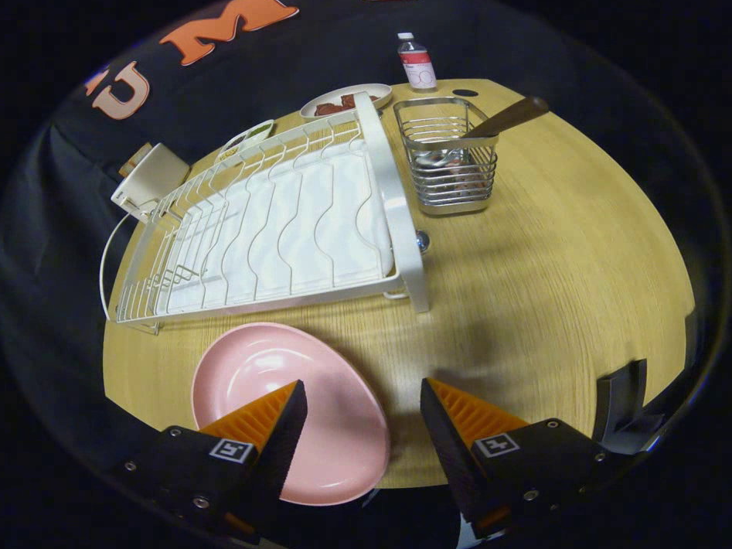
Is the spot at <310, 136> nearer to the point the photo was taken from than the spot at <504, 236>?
No.

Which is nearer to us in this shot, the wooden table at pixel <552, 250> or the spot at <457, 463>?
The spot at <457, 463>.

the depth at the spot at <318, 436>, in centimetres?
About 15.2 cm.

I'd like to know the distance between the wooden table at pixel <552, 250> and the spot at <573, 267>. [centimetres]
About 2.4 cm.

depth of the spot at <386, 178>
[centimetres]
About 9.8 cm.

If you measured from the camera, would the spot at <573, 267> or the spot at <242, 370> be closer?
The spot at <573, 267>.

